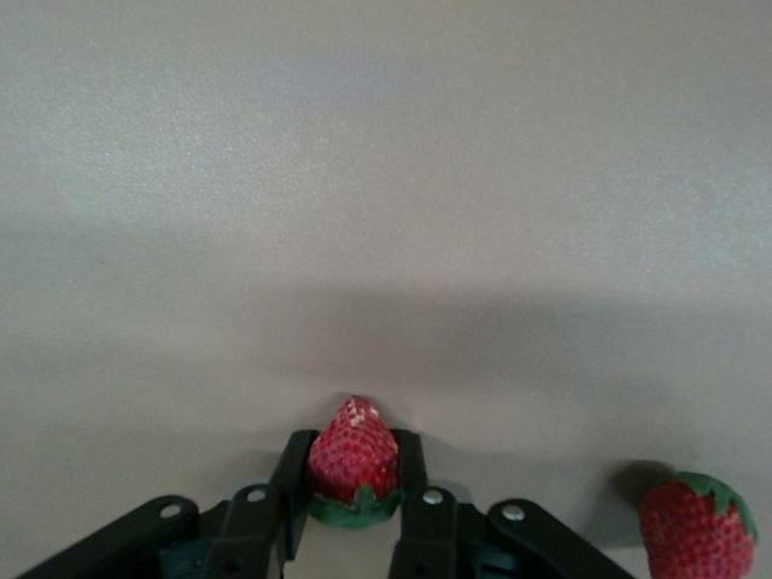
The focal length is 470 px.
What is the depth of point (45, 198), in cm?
14.3
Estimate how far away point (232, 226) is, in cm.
14.6
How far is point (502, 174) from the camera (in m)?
0.147
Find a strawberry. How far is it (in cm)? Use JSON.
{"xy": [355, 452], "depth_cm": 13.5}
